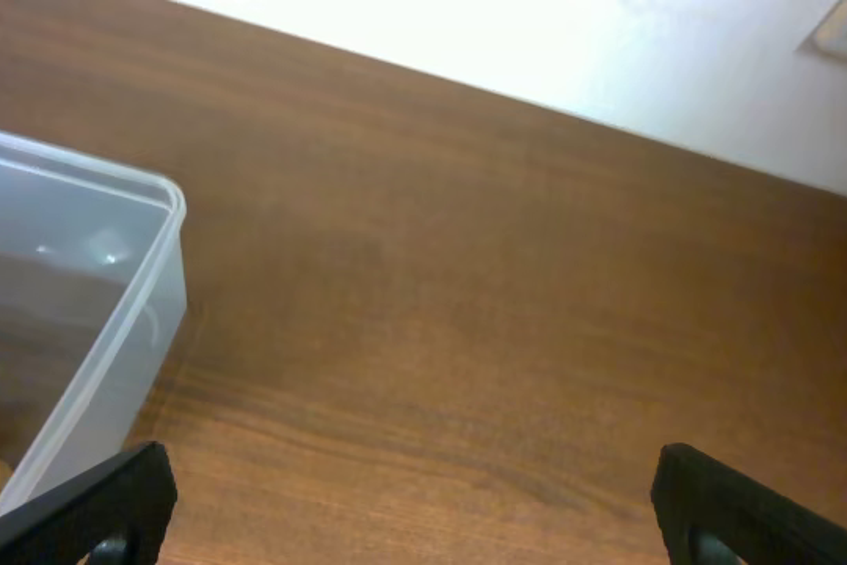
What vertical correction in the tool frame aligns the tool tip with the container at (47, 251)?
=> Down by 43 mm
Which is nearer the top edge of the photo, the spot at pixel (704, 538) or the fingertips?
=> The fingertips
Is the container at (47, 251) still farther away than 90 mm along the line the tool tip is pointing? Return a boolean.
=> True
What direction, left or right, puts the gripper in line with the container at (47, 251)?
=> left
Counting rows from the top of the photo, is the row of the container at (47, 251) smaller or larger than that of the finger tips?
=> Smaller
